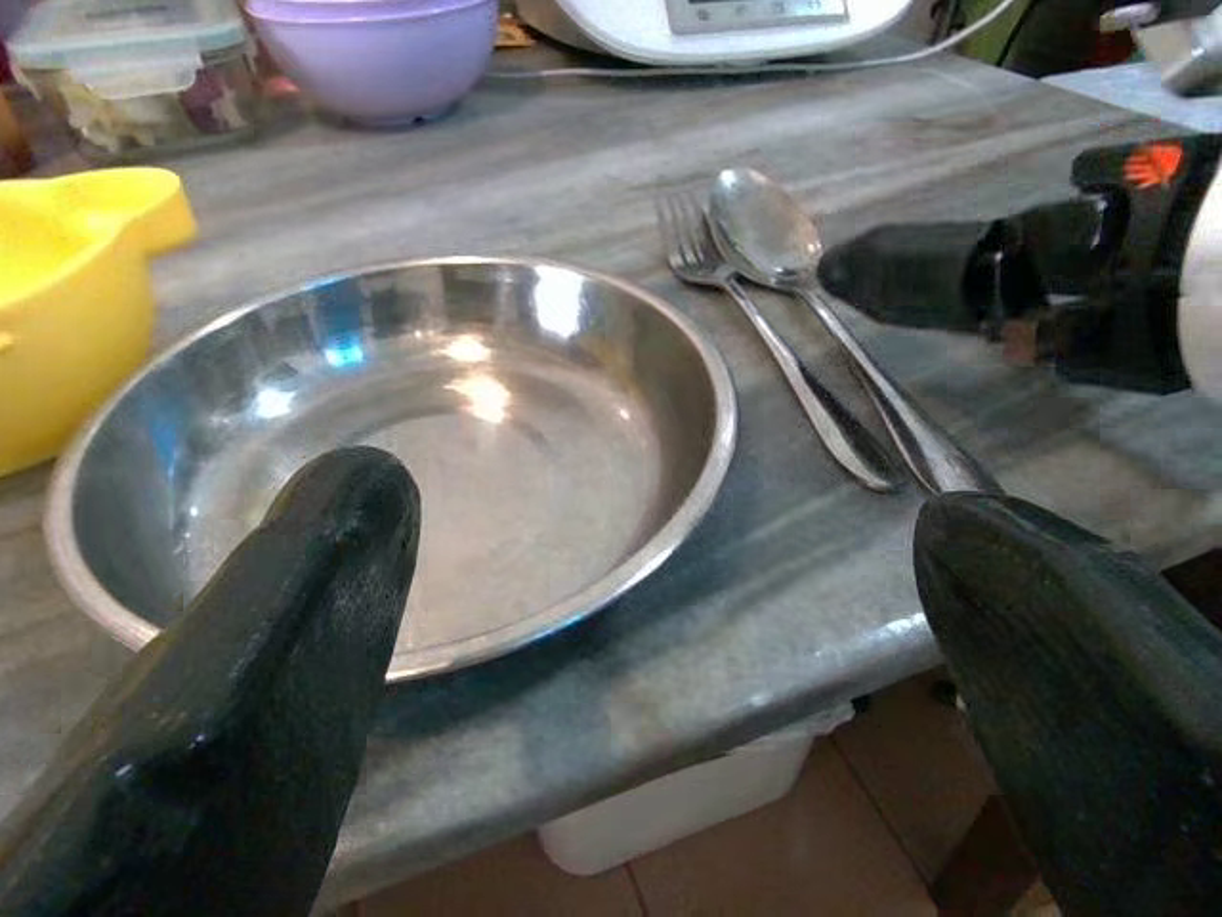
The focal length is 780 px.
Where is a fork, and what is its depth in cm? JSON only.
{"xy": [694, 256], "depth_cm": 31.4}
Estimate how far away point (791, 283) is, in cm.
29.4
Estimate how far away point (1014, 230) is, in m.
0.19
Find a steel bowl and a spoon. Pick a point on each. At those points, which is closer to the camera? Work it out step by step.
Steel bowl: pixel (558, 411), depth ≈ 23.3 cm
Spoon: pixel (766, 237), depth ≈ 30.8 cm
Depths: 23.3 < 30.8
Closer to the camera: steel bowl
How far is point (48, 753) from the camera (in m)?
0.16
